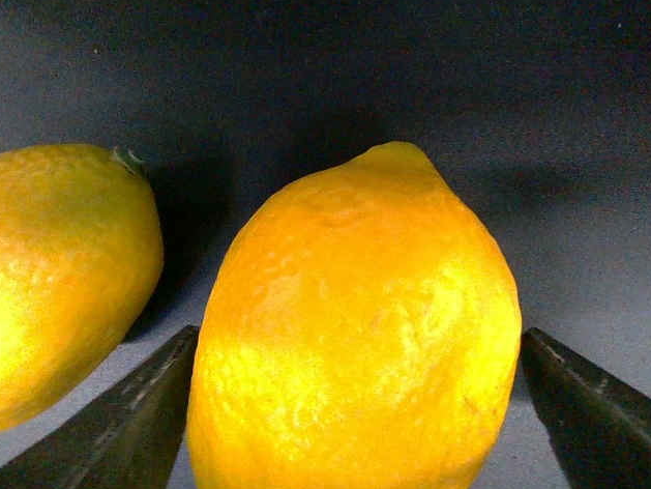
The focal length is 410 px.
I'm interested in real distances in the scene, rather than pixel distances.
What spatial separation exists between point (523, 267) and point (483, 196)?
0.077 feet

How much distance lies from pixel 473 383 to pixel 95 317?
0.276 feet

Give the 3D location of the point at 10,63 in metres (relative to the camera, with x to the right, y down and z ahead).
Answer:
(-0.100, -0.058, 0.131)

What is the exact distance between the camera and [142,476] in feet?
0.24

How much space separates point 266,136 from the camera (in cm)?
12.4

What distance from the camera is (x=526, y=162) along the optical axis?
0.377 ft

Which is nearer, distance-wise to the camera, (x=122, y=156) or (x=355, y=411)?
(x=355, y=411)

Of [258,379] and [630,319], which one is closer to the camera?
[258,379]

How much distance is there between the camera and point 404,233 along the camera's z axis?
68 mm

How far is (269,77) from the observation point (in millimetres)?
122

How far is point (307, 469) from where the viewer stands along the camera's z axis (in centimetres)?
6.3

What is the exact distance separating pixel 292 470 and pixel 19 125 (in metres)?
0.14

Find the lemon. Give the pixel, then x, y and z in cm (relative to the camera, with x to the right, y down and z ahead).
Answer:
(355, 286), at (0.5, 0.7, 6.5)

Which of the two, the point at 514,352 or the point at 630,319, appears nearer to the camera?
the point at 514,352

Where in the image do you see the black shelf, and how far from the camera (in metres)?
(530, 101), 0.113 metres

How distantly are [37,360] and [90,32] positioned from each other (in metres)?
0.10

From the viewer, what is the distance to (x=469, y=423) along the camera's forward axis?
6.8 centimetres

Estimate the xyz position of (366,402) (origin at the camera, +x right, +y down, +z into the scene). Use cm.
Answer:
(0.6, 2.4, 6.3)

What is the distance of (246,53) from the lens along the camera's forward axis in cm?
12.2
